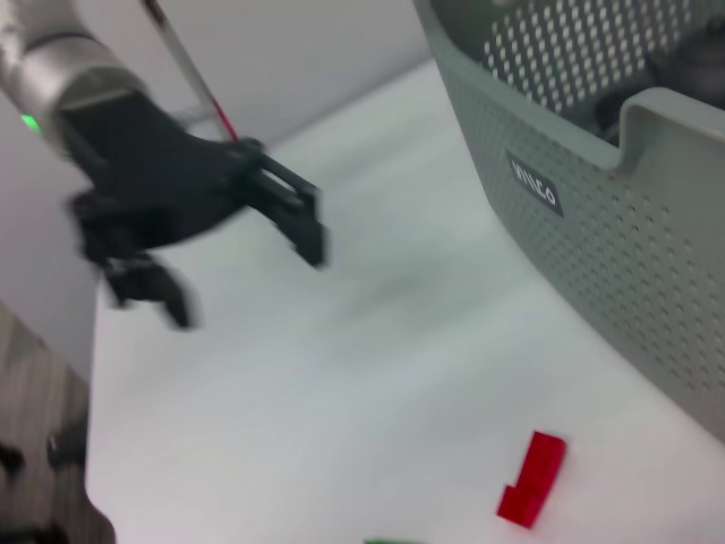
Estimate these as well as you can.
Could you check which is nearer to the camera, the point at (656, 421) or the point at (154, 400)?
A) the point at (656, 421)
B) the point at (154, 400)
A) the point at (656, 421)
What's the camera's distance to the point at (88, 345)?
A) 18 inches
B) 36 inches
B) 36 inches
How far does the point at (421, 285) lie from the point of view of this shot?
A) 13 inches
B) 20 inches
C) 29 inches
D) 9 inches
B) 20 inches
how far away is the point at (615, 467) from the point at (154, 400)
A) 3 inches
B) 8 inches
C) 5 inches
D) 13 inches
D) 13 inches
